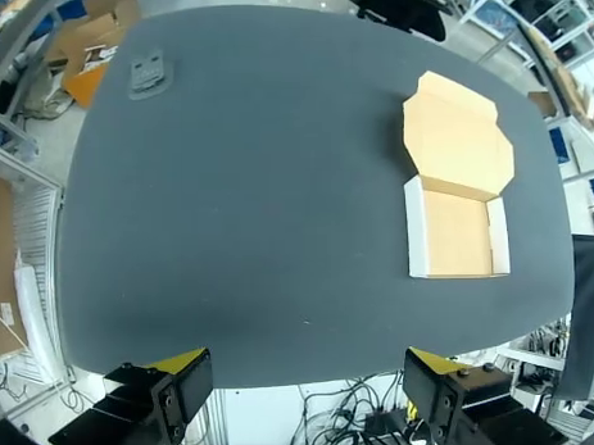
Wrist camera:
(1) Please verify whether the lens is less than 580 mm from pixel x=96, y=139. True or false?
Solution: true
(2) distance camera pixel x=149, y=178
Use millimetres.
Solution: 333
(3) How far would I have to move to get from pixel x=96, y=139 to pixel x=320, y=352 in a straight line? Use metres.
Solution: 0.471
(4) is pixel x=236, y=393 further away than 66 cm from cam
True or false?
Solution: true
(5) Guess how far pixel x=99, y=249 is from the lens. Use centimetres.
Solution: 30.1
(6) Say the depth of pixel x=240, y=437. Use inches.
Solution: 32.0
